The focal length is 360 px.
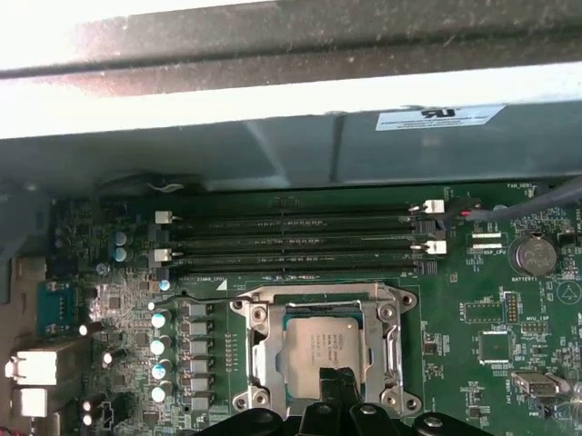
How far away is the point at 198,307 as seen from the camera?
0.658 ft

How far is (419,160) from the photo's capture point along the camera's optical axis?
0.149m

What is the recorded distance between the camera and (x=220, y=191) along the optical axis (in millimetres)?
210

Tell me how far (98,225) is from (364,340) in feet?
0.551

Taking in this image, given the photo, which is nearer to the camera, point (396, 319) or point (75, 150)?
point (75, 150)

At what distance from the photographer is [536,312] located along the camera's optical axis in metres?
0.191

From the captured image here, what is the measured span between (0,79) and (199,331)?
16.4 centimetres

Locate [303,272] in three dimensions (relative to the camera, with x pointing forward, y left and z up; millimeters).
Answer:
(202, -7, -29)

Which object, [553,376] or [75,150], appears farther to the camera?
[553,376]

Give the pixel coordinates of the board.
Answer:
(482,299)

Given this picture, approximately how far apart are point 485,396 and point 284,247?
0.134 meters

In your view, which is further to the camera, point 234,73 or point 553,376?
point 553,376

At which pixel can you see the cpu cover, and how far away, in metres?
[266,353], 0.187 metres

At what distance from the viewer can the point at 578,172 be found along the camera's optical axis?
183 millimetres

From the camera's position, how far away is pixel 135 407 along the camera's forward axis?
20.9 cm

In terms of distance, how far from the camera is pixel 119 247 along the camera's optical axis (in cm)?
21.3

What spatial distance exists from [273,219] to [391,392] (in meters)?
0.112

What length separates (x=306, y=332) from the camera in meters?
0.193

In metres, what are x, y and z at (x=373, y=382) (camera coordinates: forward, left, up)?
(0.190, -0.043, -0.085)
